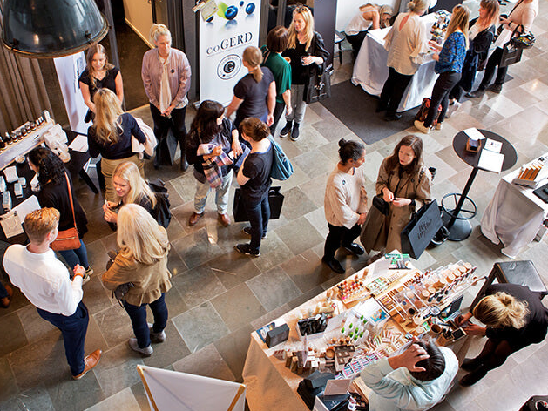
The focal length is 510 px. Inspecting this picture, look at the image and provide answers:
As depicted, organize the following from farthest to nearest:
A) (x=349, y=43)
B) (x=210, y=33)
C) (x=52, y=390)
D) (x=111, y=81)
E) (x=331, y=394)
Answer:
(x=349, y=43), (x=210, y=33), (x=111, y=81), (x=52, y=390), (x=331, y=394)

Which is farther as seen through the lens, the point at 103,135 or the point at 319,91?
the point at 319,91

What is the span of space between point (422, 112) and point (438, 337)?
3.75 metres

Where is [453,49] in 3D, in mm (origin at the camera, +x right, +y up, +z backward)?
(1925, 1688, -5651)

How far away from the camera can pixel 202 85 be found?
6279 mm

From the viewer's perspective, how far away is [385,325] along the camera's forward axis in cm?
359

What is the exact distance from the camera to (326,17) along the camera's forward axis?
684cm

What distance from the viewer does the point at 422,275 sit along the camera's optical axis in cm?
387

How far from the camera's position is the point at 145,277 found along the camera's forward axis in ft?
10.8

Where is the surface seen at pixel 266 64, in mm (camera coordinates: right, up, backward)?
(-83, 1448, -5255)

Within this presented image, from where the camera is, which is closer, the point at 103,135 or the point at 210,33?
the point at 103,135

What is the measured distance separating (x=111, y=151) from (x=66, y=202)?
689 millimetres

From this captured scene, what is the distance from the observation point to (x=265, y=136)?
396cm

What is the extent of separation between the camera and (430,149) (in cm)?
637

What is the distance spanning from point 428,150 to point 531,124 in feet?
5.12

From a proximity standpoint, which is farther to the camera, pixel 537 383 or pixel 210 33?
pixel 210 33

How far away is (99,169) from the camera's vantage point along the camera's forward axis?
5547 mm

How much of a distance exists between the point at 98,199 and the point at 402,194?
3140 millimetres

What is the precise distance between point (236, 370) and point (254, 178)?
1.54 meters

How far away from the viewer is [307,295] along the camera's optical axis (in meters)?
4.70

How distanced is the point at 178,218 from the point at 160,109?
45.1 inches

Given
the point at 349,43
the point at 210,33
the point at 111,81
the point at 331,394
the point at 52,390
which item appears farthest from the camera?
the point at 349,43

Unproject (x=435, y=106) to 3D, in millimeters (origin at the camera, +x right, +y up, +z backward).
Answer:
(1926, 1192, -6307)
